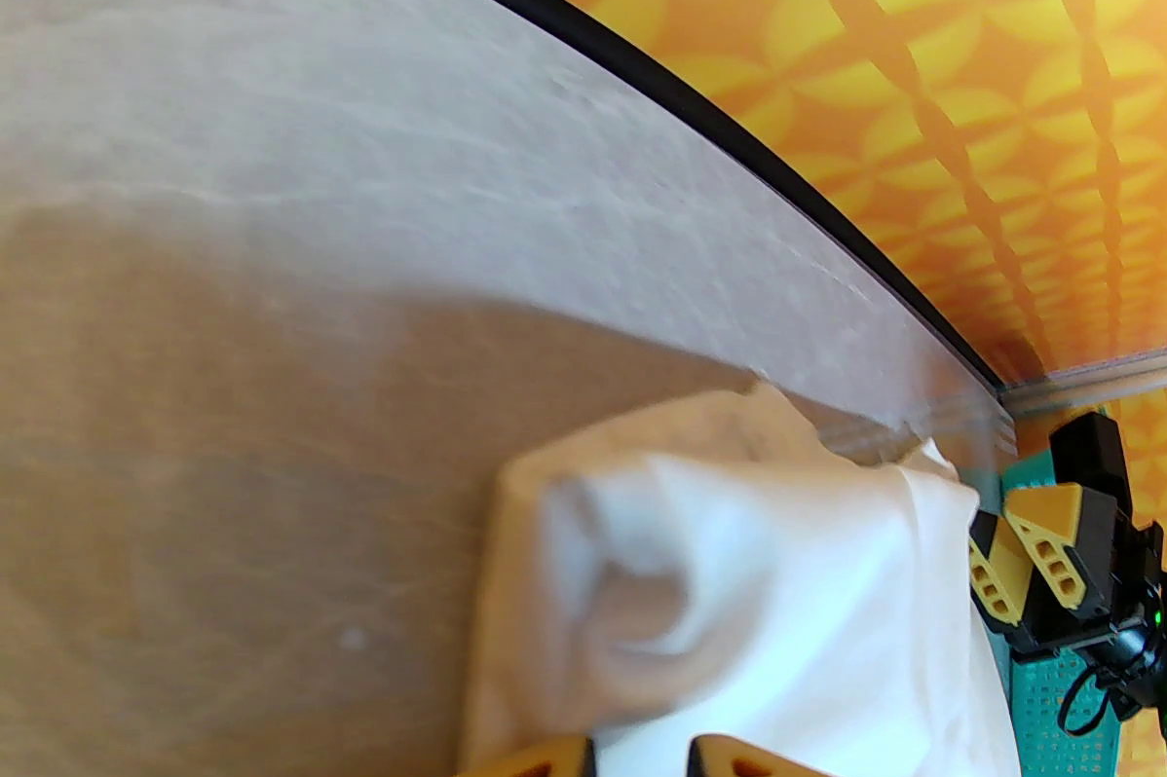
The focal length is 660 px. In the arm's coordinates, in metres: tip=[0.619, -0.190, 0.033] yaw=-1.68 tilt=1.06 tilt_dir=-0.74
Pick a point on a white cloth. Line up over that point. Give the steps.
White cloth: at (764, 589)
Where the gripper would land: (548, 714)
Offset right in the image ≈ 0.039 m
Offset up in the image ≈ 0.020 m
Image right, in the arm's axes = (cos(yaw), sin(yaw)) = (cos(-1.68), sin(-1.68)) = (-0.109, -0.994)
Image up, in the arm's axes = (-sin(yaw), cos(yaw)) = (0.994, -0.109)
Move = offset right × image right + offset up × image up = 0.039 × (-0.109, -0.994) + 0.020 × (0.994, -0.109) = (0.016, -0.041) m
Goal = tip + move = (0.619, -0.190) + (0.016, -0.041) = (0.635, -0.231) m
Length of the move = √(0.016² + (-0.041)²) = 0.044 m
Lined up before moving (within 0.02 m)? 0.044 ≥ 0.02, so no
